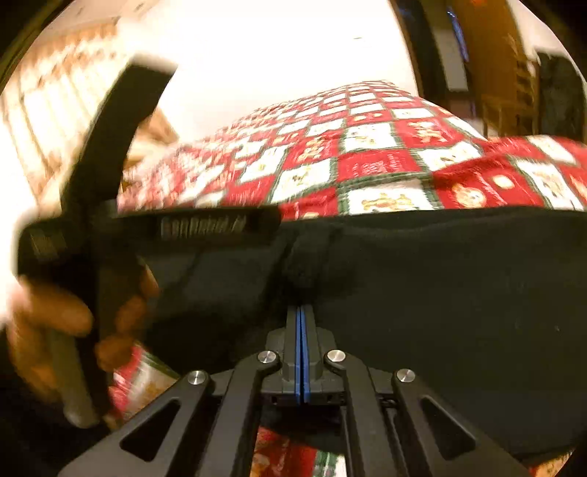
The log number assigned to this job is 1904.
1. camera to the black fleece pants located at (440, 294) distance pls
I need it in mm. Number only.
102
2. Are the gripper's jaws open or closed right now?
Closed or nearly closed
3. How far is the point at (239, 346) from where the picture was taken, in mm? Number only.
130
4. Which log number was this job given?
This job was given log number 1904.
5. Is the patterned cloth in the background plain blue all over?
No, it has a red, white and green checked pattern.
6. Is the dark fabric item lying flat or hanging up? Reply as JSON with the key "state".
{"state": "lying flat"}
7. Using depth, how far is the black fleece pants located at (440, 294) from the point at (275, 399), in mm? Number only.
97
